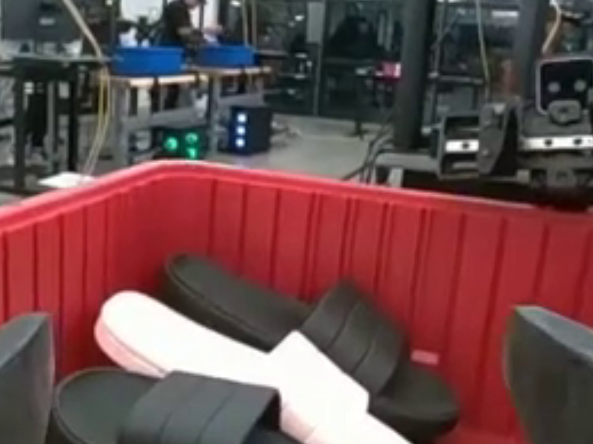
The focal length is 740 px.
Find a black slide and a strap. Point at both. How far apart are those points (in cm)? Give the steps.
Black slide: pixel (216, 298), depth ≈ 60.0 cm
Strap: pixel (349, 330), depth ≈ 57.6 cm
Offset across the image ≈ 10.5 cm
Depth offset = 60.0 − 57.6 = 2.4 cm
Straight-line distance = √(offset across the image² + depth offset²) = √(10.5² + 2.4²) = 10.8 cm
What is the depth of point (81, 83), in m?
4.789
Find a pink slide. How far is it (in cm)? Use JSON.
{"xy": [154, 342], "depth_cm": 50.9}
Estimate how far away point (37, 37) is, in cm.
456.2
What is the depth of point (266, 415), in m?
0.446
